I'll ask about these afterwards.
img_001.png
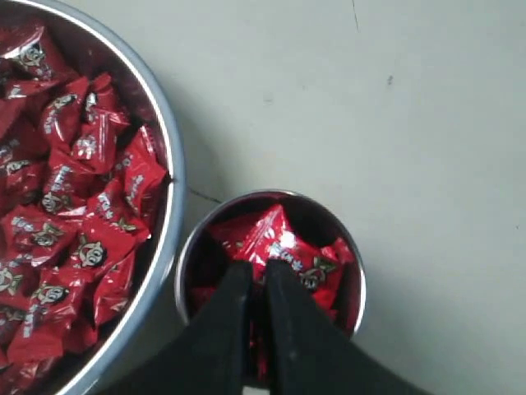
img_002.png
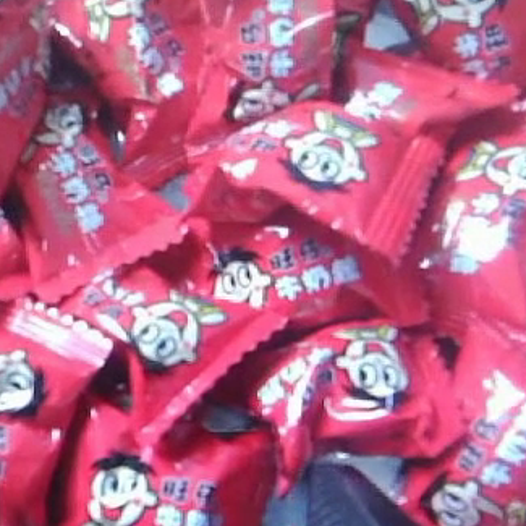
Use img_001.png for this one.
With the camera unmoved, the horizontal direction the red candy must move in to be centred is right.
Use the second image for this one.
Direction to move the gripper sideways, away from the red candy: left.
